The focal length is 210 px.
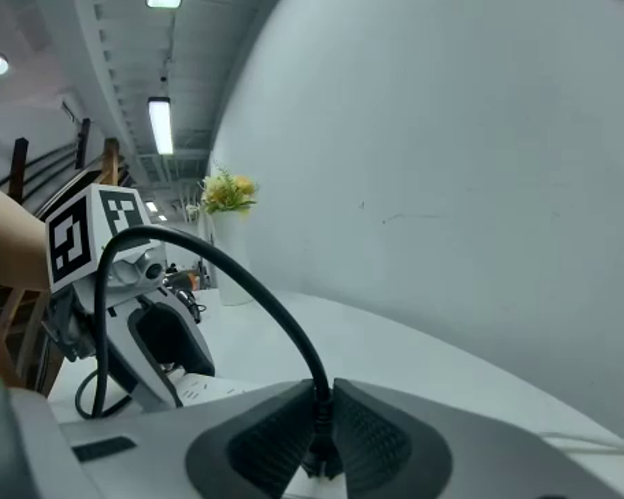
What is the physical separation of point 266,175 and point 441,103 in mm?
752

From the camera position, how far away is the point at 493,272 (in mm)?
216

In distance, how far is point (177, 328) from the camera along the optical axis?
185 millimetres

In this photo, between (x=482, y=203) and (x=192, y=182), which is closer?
(x=482, y=203)

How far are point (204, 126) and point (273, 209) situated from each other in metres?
2.771

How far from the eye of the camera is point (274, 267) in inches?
34.12

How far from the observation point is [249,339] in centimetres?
32.8

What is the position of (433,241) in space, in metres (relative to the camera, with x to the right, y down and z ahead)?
(0.188, -0.017, 0.294)

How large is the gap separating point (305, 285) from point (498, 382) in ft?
1.793

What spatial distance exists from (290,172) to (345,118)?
0.943 feet

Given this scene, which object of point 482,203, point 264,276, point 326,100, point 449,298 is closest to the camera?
point 482,203

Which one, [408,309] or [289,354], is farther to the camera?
[408,309]

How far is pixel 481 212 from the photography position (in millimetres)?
231

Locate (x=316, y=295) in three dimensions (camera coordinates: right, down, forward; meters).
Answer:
(0.014, 0.136, 0.590)

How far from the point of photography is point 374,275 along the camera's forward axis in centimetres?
40.2

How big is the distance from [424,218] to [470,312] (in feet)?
0.523

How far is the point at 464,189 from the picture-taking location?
0.816ft

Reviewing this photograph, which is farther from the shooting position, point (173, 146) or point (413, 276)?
point (173, 146)

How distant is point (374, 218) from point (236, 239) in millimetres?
342

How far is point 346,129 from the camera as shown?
0.447 metres

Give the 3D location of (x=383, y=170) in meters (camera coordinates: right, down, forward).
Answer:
(0.133, -0.152, 0.371)

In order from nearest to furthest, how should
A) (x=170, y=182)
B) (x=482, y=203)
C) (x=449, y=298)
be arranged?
1. (x=482, y=203)
2. (x=449, y=298)
3. (x=170, y=182)

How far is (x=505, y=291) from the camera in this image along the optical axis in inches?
7.90
